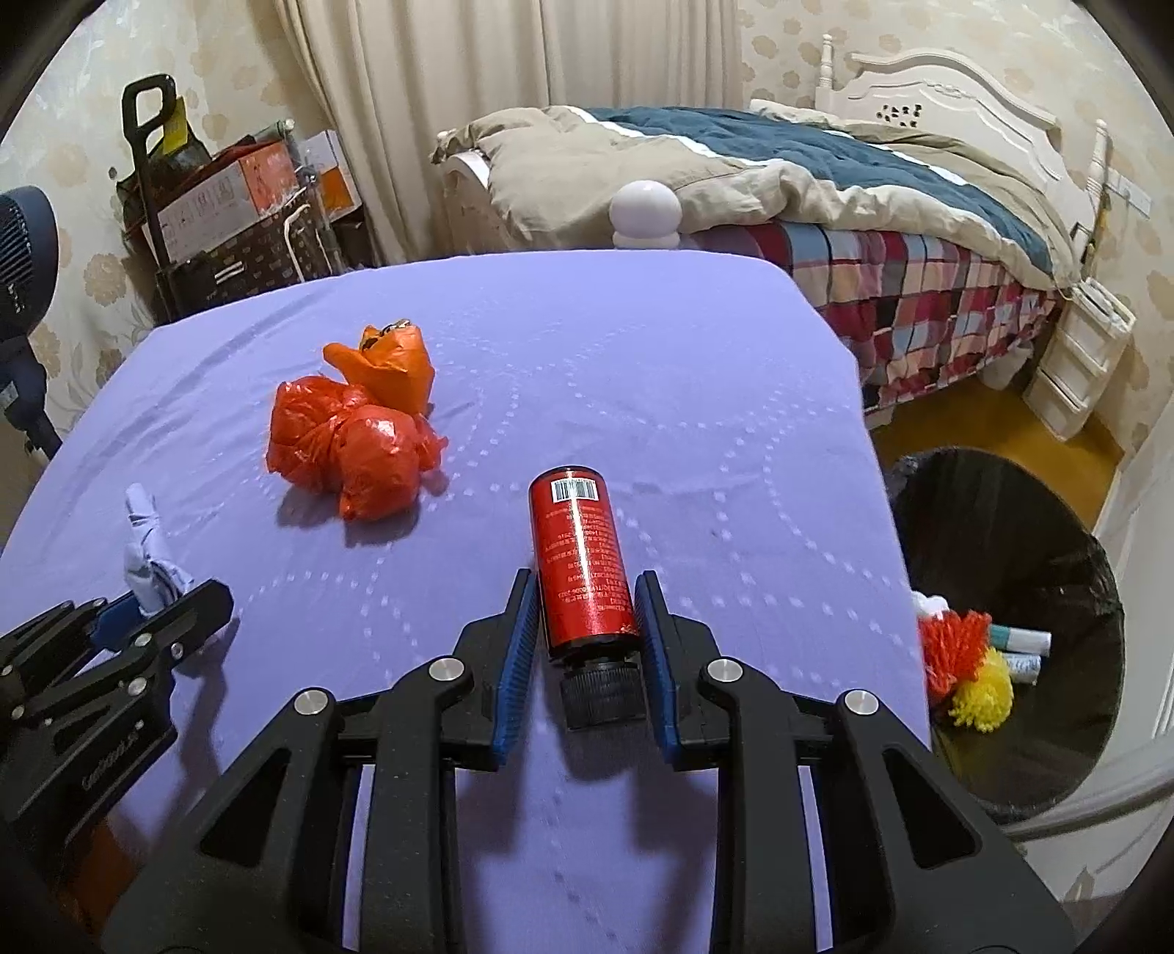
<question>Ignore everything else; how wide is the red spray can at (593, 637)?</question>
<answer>21 mm</answer>
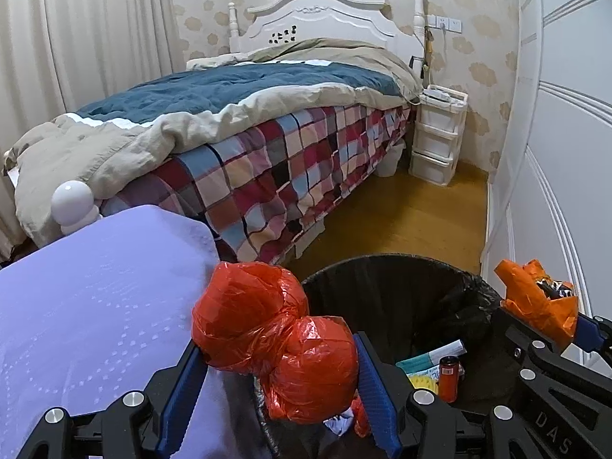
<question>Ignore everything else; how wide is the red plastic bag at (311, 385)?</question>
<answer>30 mm</answer>
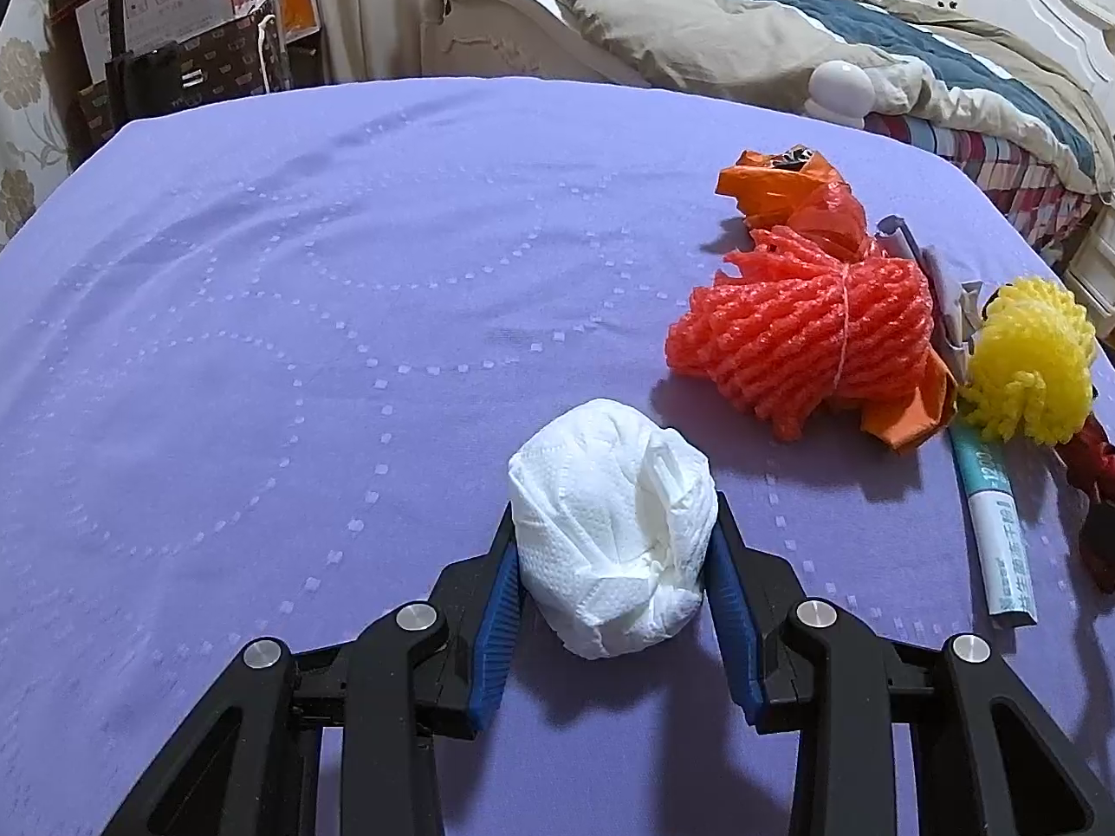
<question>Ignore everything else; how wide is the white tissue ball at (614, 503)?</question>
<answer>40 mm</answer>
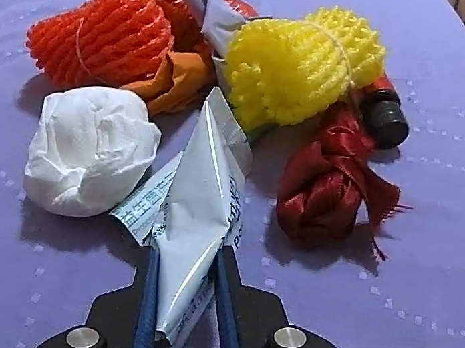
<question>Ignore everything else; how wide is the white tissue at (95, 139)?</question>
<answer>45 mm</answer>
